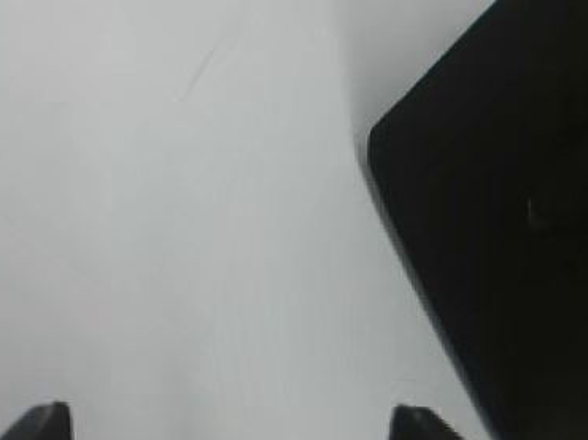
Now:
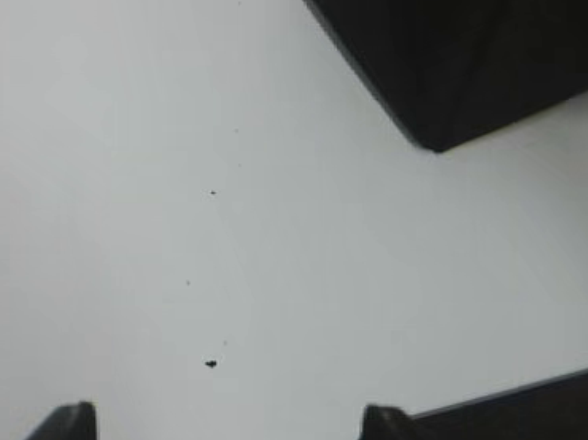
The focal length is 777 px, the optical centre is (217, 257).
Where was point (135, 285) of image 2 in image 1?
out of view
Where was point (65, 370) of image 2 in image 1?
out of view
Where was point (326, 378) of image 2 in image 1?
out of view
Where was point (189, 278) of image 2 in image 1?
out of view
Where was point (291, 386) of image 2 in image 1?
out of view
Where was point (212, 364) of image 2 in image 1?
out of view
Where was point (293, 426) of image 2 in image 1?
out of view
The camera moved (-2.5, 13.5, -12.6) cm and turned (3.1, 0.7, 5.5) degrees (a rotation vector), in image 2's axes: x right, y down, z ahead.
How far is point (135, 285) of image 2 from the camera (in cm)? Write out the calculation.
In image 1: out of view, so can't triangulate
Depth by eye ≈ 35.5 cm
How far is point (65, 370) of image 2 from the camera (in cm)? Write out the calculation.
In image 1: out of view, so can't triangulate
Depth by eye ≈ 33.4 cm
